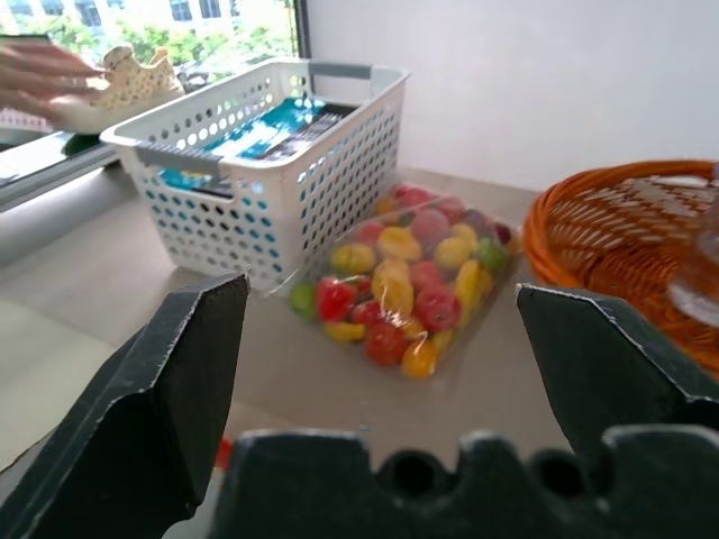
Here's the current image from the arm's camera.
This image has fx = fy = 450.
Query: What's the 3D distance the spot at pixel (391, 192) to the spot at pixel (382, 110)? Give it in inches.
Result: about 3.2 inches
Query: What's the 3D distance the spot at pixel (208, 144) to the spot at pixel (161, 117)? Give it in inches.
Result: about 2.4 inches
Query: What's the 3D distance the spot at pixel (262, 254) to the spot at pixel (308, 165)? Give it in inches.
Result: about 3.0 inches
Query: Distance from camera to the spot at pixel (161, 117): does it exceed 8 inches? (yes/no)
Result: yes
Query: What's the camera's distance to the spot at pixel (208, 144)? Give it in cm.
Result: about 44.7 centimetres
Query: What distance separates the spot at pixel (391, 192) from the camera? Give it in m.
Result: about 0.445 metres
